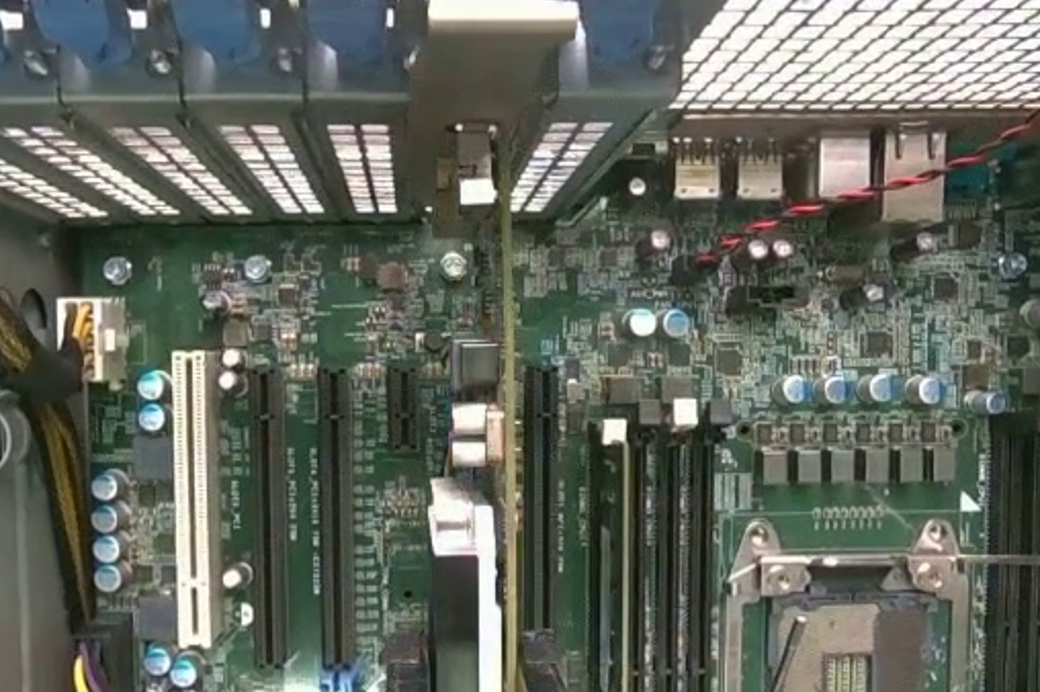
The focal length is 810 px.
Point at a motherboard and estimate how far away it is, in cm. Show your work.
Pixel: (752, 500)
Opposite edges: (95, 503), (992, 478)
Apparent span = √((992 - 95)² + (503 - 478)²) = 897 px
Actual span ≈ 27.3 cm
Depth = focal length × actual span / apparent span = 810 × 27.3 / 897 = 24.7 cm
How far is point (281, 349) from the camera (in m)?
0.24
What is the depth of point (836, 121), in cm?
20.7
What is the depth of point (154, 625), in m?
0.24
